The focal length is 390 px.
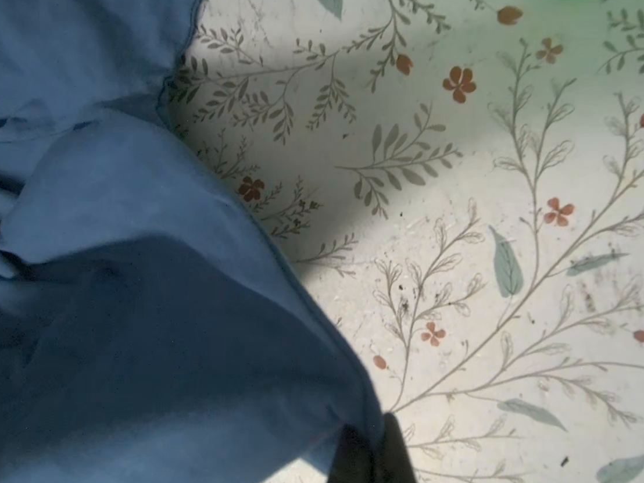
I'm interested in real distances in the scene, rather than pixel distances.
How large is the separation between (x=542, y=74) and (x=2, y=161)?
31.8cm

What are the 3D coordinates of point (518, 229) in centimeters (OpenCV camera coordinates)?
(10.1, -0.6, 18.9)

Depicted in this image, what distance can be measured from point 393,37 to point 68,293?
0.741ft

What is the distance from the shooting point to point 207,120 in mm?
236

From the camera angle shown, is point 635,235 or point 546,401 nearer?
point 635,235

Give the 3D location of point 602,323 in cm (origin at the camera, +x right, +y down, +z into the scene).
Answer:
(14.0, 3.8, 18.1)

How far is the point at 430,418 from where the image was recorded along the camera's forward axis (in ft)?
0.697

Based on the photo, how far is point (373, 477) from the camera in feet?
0.246

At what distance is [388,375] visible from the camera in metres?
0.217

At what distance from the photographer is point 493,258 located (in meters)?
0.194

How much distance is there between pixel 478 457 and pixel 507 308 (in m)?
0.076

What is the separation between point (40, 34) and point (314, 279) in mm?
208

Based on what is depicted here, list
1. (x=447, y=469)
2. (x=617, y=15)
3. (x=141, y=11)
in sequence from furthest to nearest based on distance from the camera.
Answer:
(x=141, y=11), (x=447, y=469), (x=617, y=15)

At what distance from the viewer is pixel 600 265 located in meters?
0.178

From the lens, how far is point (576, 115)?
175 mm

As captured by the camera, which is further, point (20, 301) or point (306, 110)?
point (20, 301)

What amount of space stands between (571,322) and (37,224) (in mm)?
289

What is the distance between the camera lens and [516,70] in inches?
7.16

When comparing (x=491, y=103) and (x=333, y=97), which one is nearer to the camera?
(x=491, y=103)

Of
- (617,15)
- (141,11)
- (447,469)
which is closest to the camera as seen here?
(617,15)

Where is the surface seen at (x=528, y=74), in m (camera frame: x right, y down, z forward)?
(0.104, -0.079, 0.180)

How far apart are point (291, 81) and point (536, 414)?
0.212m

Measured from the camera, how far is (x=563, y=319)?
0.612ft
